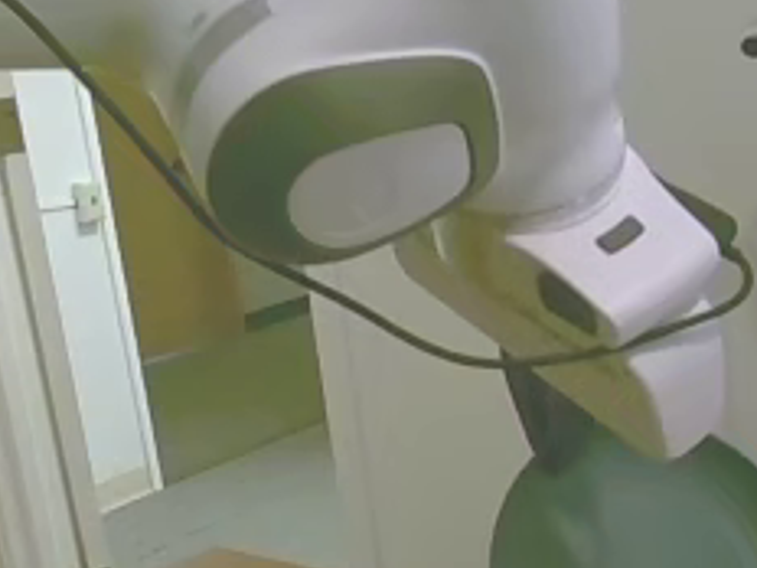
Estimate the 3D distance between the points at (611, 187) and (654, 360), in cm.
7.3
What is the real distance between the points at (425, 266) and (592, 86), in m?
0.18
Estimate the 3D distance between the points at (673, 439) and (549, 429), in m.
0.12
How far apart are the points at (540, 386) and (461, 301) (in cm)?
5.8
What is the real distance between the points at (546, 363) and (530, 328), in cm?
2.0
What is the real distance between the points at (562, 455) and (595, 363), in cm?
12.1
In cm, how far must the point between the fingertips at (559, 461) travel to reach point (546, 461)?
1.7
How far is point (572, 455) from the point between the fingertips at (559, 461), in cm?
1.8
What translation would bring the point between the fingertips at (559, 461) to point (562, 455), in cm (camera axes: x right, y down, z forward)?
-0.2, -0.5, -2.7
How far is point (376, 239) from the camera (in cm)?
47.8
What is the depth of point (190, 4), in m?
0.48
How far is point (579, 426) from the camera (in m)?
0.67
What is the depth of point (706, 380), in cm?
55.0
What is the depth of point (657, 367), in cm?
53.0
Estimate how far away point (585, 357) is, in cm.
57.3
